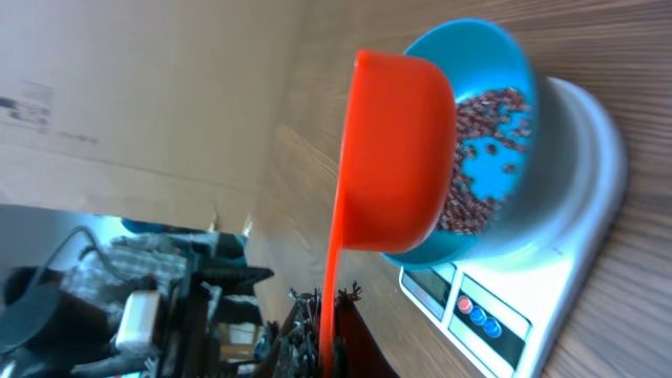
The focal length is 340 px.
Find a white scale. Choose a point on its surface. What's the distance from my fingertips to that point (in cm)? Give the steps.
Where the fingertips would meet: pixel (332, 312), depth ≈ 9.5 cm
White scale: pixel (496, 299), depth ≈ 25.0 cm
Forward = object depth - fingertip depth = 25.0 - 9.5 = 15.5 cm
Right of the fingertips ≈ 12.0 cm
Down from the fingertips ≈ 4.8 cm
Total distance = sqrt(forward^2 + right^2 + down^2) = sqrt(15.5^2 + 12.0^2 + 4.8^2) = 20.2 cm
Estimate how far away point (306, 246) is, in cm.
63.6
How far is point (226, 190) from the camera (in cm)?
102.0
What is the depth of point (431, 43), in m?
0.25
